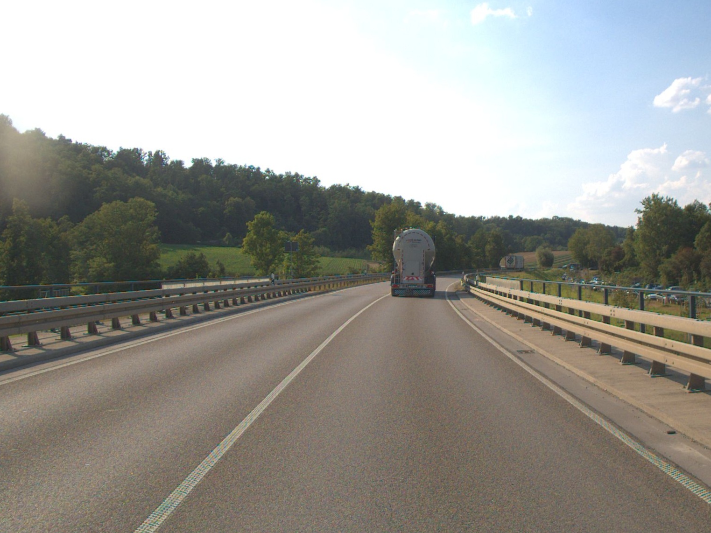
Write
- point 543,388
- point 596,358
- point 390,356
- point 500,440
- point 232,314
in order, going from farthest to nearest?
point 232,314, point 390,356, point 596,358, point 543,388, point 500,440

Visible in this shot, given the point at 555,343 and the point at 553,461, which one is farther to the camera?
the point at 555,343

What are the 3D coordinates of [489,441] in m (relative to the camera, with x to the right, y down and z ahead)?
(1.23, 1.52, 6.81)

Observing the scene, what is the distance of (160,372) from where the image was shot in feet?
37.3

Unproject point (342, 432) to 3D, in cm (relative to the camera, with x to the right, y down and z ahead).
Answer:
(-12, 150, 716)

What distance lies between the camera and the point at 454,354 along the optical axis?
46.1ft

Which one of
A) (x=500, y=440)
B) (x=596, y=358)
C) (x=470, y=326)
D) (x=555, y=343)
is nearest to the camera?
(x=500, y=440)

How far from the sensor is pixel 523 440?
6.91 meters

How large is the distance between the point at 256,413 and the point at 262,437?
1.09 m

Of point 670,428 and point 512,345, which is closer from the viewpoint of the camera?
point 670,428

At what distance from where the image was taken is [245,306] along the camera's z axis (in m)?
28.6

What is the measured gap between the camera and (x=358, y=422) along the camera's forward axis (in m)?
7.60

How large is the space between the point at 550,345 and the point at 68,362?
348 inches

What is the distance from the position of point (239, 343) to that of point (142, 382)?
5.39 m

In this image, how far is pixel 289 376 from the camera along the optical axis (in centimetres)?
1093

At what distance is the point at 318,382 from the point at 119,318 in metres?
8.76

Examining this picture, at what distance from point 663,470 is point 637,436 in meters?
1.29

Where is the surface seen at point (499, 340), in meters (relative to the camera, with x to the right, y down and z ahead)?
(3.32, 1.61, 17.20)

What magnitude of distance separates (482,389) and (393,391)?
1189 millimetres

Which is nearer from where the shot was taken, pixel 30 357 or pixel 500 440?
pixel 500 440

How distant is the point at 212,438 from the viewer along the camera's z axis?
23.1 feet

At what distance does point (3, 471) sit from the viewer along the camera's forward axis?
19.3 feet

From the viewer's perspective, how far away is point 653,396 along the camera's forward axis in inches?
344
